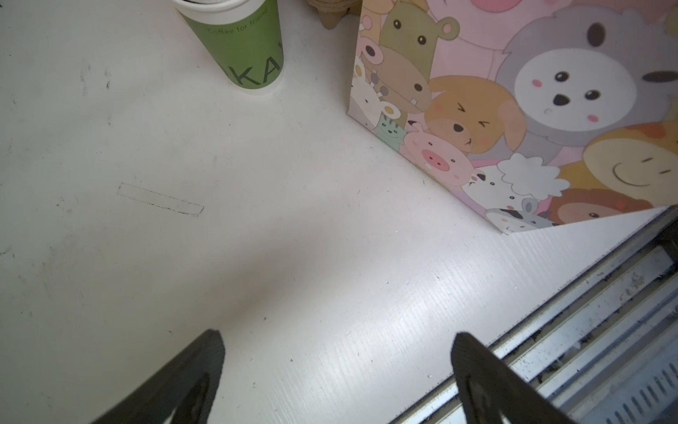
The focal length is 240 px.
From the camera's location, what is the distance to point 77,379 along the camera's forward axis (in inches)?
8.51

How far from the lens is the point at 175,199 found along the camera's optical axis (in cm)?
24.5

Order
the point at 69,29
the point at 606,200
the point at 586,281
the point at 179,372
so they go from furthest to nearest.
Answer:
the point at 69,29
the point at 586,281
the point at 606,200
the point at 179,372

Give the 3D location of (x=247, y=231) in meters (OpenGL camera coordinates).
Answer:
(-0.094, -0.019, -0.242)

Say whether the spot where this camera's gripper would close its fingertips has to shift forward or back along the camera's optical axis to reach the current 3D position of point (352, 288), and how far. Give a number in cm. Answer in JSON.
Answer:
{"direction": "forward", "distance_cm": 14.3}

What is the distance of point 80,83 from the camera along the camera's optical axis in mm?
261

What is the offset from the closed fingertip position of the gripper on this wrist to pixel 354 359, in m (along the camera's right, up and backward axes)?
(0.016, -0.081, -0.133)

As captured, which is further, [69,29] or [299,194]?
[69,29]

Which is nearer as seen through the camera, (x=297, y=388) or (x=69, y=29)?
(x=297, y=388)

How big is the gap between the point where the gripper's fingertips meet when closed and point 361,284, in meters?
0.147

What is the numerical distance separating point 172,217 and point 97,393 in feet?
0.523

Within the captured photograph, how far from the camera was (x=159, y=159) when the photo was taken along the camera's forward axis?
0.822 ft

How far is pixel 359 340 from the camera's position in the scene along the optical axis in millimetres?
230

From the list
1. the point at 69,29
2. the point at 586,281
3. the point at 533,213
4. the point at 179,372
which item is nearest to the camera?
the point at 179,372

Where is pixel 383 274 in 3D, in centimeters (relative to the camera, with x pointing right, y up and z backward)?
(4.6, -5.9, -24.0)

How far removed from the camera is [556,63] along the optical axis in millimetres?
110

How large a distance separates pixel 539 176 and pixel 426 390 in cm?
20.0

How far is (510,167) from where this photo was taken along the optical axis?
0.174 m

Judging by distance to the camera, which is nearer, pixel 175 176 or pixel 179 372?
pixel 179 372

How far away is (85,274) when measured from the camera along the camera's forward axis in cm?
23.0

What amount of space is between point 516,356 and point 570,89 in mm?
232

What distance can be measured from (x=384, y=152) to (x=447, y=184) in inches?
2.88

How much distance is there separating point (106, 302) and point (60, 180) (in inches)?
5.12

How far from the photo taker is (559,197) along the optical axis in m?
0.166

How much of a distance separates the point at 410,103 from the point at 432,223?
11.9cm

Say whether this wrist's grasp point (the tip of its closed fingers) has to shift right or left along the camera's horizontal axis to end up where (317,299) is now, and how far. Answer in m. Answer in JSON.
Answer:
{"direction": "left", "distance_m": 0.020}

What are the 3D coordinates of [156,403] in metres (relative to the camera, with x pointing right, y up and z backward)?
(-0.048, -0.047, -0.062)
